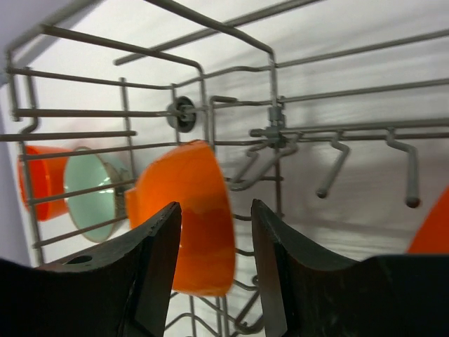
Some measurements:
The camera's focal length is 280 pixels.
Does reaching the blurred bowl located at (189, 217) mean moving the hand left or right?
It's left for the blurred bowl located at (189, 217).
